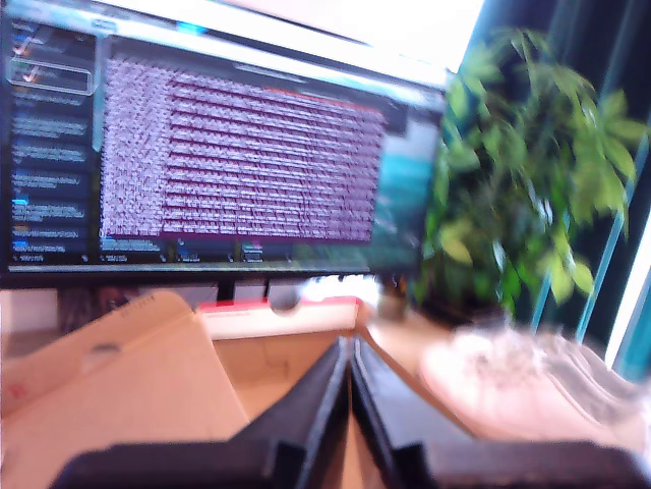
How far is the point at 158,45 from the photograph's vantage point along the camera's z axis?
0.481 m

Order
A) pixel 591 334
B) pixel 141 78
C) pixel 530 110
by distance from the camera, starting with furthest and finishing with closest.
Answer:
1. pixel 591 334
2. pixel 530 110
3. pixel 141 78

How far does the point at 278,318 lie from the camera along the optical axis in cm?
55.5

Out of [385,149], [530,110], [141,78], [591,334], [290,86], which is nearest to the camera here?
[141,78]

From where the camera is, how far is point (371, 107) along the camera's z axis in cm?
62.0

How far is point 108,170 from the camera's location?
493 millimetres

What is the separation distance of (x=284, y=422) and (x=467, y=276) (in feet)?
2.642

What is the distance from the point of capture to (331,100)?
589mm

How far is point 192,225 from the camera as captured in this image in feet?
1.808

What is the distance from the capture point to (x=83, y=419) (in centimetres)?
40.4

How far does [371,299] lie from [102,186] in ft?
1.637

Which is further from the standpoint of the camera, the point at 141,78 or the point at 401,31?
the point at 401,31

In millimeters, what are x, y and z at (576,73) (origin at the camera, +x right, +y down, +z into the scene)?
(395, -298, 765)

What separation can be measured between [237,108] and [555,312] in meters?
0.808

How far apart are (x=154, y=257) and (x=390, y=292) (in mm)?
444

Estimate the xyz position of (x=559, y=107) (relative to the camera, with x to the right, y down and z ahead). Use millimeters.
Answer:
(375, -247, 780)

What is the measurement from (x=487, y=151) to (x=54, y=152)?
0.644 meters

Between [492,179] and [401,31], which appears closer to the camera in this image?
[401,31]

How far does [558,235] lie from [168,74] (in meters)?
0.673

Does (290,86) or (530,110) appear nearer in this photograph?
(290,86)

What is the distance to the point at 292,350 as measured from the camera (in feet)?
1.910

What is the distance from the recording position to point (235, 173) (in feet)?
1.830

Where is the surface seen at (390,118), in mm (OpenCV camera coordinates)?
(73, -188, 638)
